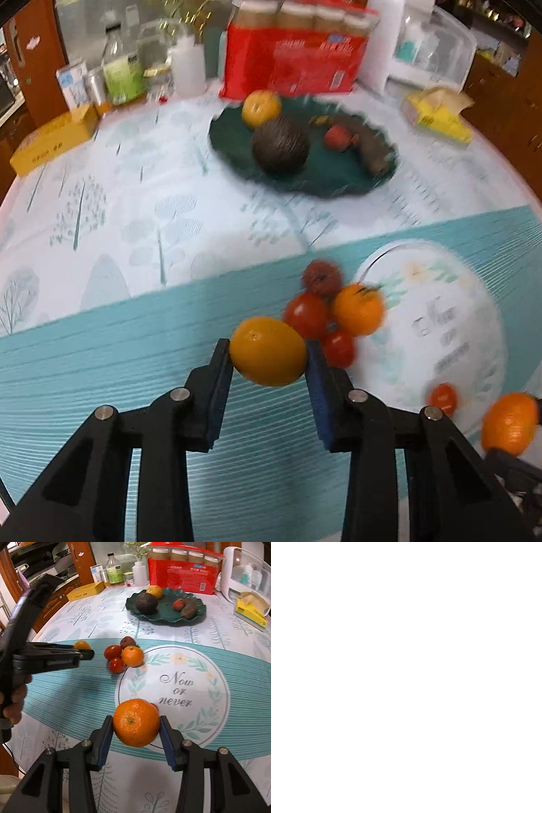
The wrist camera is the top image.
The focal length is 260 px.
* **the yellow-orange fruit at (268, 351) width, estimated:** 1.3 inches
